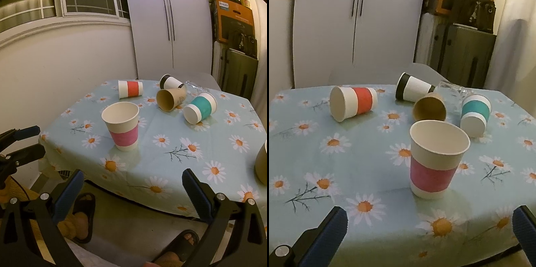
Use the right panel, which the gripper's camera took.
What's nearer the camera in this picture, the daisy cloth near (313,168) or the black-banded cup near (412,87)?
1. the black-banded cup
2. the daisy cloth
2.
Edge to edge, how wide is the pink-banded paper cup near (435,159)?
1. 3.6 centimeters
2. 10.1 centimeters
3. 6.1 centimeters
3.
Which one's nearer, the pink-banded paper cup near (435,159) or the white cabinet near (360,4)?
1. the white cabinet
2. the pink-banded paper cup
2.
how long the pink-banded paper cup near (435,159) in real life
1. 21.2 centimeters
2. 44.4 centimeters
3. 92.8 centimeters
4. 10.2 centimeters
4.
